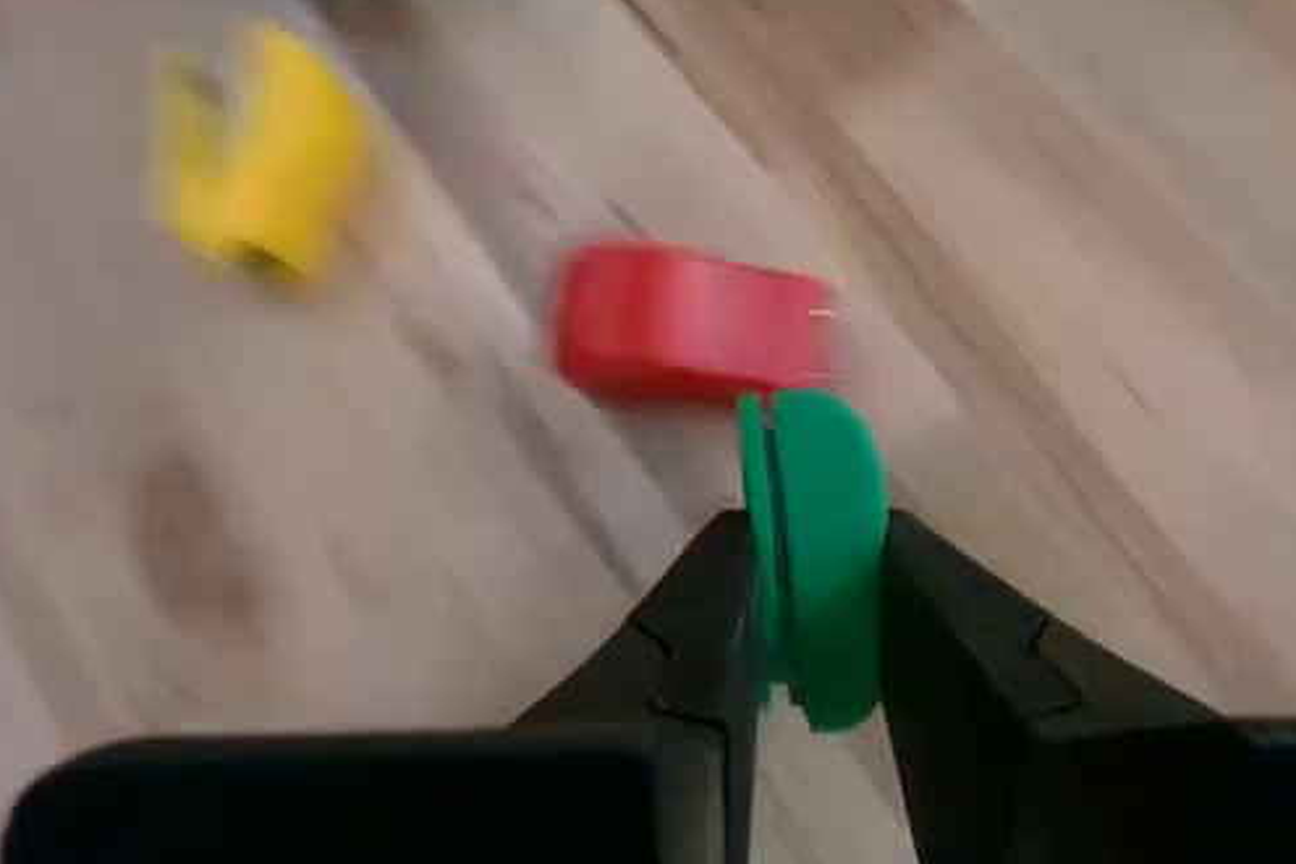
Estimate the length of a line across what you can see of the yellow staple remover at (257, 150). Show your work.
Actual size ≈ 3.9 cm
Edges: (222, 263), (295, 34)
Apparent size = √((295 - 222)² + (263 - 34)²) = 240 px
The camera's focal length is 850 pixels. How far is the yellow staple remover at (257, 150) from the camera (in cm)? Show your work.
Distance = focal length · actual size / apparent size = 850 · 3.9 / 240 = 13.8 cm
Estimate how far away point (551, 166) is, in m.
0.143
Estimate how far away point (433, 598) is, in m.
0.130
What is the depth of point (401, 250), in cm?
14.3
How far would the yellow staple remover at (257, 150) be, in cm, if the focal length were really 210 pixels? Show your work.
Distance = focal length · actual size / apparent size = 210 · 3.9 / 240 = 3.4 cm
